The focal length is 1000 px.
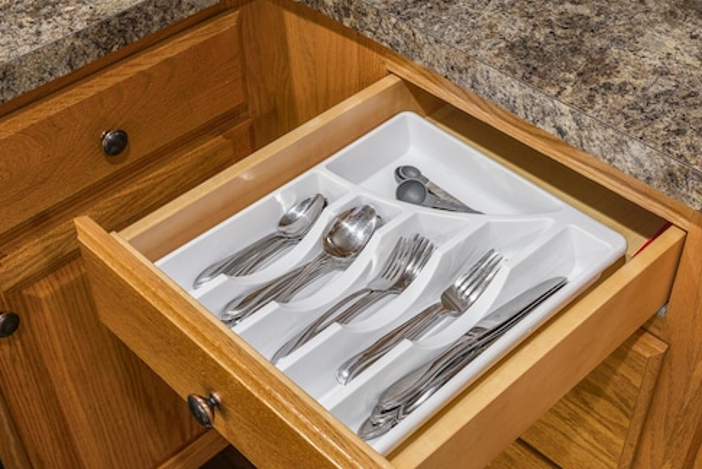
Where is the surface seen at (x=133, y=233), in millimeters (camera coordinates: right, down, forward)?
(-204, -1, 940)

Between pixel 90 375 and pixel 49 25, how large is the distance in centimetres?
44

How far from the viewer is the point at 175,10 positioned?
1.03 metres

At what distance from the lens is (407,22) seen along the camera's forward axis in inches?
38.2

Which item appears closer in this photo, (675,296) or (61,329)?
(675,296)

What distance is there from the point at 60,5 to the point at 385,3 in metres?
0.32

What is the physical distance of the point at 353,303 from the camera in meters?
0.95

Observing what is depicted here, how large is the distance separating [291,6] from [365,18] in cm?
16

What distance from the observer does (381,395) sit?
860 millimetres

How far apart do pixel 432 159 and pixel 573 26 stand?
224 mm

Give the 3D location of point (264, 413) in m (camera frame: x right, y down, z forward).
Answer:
(-0.07, 0.14, 0.79)

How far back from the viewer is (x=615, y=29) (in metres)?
0.95

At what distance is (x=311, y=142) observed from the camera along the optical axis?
105cm

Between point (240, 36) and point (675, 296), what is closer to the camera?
point (675, 296)

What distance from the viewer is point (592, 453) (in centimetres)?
113

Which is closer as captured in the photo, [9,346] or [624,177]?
[624,177]

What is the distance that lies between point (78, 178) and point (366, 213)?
1.00 ft

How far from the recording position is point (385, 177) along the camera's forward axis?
3.58 ft

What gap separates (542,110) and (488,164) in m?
0.16

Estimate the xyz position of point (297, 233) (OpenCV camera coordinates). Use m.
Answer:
(-0.05, 0.00, 1.01)

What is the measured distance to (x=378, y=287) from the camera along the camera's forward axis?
0.97 meters
